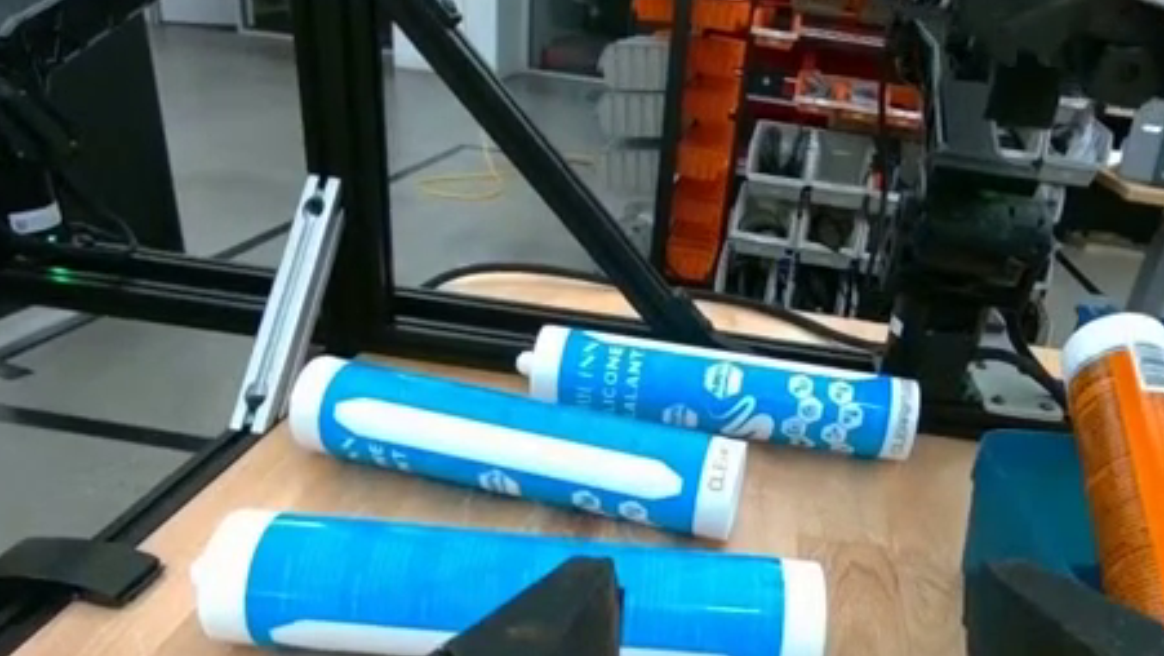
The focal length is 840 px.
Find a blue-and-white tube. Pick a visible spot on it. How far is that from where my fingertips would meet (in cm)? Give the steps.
Where the fingertips would meet: at (791, 573), depth ≈ 10.9 cm
Blue-and-white tube: at (313, 582), depth ≈ 28.0 cm
Ahead = object depth - fingertip depth = 28.0 - 10.9 = 17.1 cm
Right of the fingertips ≈ -14.4 cm
Down from the fingertips ≈ 3.3 cm
Total distance = √(ahead² + right² + down²) = √(17.1² + (-14.4)² + 3.3²) = 22.6 cm
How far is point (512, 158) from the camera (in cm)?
46.8
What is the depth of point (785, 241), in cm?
202.3
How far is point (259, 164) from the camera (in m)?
3.414
